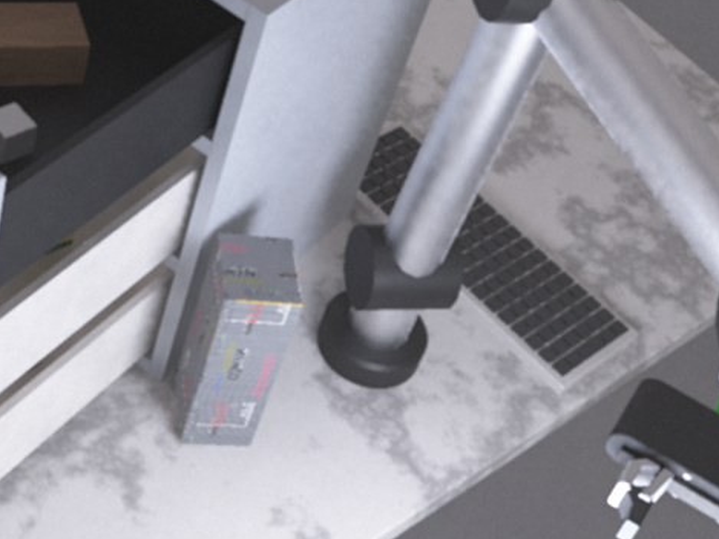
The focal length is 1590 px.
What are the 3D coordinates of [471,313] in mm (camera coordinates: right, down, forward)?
(113, 44, 1605)

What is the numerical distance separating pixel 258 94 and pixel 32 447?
36.7 cm

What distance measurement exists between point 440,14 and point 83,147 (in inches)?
36.96

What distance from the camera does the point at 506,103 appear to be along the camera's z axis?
1255 mm

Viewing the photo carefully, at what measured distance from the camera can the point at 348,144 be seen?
1505 mm

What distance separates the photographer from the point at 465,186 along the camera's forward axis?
4.358 feet

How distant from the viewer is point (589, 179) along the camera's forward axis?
179.8 cm

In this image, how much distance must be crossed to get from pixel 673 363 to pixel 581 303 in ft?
3.458

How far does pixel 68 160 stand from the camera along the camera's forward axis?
1058 millimetres

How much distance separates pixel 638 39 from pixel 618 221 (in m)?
0.619

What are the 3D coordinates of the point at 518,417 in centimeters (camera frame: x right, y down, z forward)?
(15.3, 14.2, 153.3)

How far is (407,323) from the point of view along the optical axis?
147.5cm

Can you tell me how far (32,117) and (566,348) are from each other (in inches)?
24.68

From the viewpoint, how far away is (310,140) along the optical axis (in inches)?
54.93

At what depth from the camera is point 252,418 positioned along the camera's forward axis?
1.390 meters

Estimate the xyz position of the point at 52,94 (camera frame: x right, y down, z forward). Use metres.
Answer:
(-0.237, -0.136, 1.224)

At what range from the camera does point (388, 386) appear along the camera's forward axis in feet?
4.936
